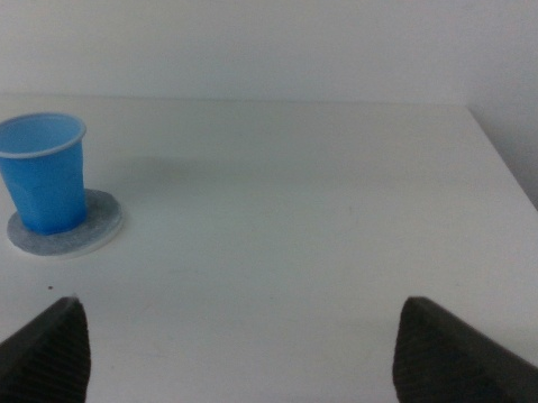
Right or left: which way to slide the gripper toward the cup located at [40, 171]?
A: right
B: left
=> B
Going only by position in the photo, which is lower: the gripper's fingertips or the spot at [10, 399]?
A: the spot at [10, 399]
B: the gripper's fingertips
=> A
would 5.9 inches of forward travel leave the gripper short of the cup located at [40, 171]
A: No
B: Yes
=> B
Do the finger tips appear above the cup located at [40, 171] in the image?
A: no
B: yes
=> A
